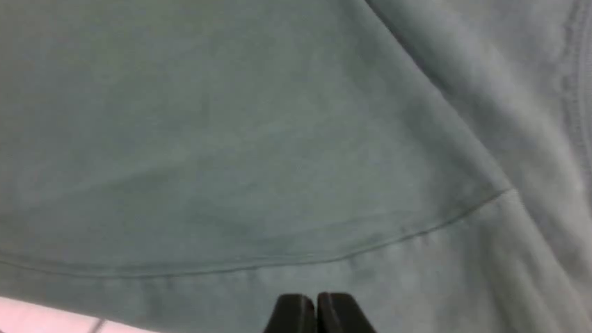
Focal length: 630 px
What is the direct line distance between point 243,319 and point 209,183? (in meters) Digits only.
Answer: 0.051
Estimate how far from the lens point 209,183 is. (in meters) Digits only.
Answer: 0.231
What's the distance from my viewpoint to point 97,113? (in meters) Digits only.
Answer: 0.238
